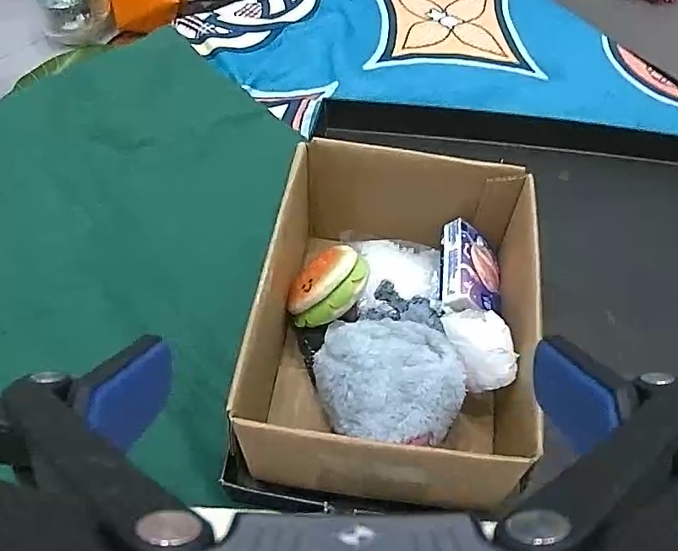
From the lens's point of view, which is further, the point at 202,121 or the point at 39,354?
the point at 202,121

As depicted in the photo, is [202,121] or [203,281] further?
[202,121]

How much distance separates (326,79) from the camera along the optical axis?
0.581m

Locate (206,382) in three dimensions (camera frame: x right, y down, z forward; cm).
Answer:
(-8.7, 7.2, 40.8)

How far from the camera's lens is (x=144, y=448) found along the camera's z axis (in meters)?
0.378

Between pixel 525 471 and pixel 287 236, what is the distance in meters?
0.191

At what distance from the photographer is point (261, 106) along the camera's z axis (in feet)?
1.846

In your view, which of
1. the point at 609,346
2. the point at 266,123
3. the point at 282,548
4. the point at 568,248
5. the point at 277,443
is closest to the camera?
the point at 282,548

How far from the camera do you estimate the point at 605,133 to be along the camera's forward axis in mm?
499

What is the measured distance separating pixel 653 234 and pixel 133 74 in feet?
1.679

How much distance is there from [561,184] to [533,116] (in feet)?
0.204

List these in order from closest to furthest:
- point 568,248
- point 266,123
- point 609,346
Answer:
point 609,346, point 568,248, point 266,123

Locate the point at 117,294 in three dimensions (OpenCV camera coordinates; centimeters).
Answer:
(-16.3, 1.7, 44.8)

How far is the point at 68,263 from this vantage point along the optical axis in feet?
1.513

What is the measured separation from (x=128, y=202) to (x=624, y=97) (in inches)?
18.82

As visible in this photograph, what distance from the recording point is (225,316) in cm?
43.9

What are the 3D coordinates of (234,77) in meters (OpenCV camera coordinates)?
(-0.103, -0.191, 0.587)

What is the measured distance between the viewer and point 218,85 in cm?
57.9

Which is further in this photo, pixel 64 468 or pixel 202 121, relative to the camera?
pixel 202 121

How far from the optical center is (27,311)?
43.6cm

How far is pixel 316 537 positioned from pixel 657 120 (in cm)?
59.9

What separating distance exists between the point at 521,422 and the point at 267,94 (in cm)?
39.3

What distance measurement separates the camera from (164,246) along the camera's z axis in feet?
1.551
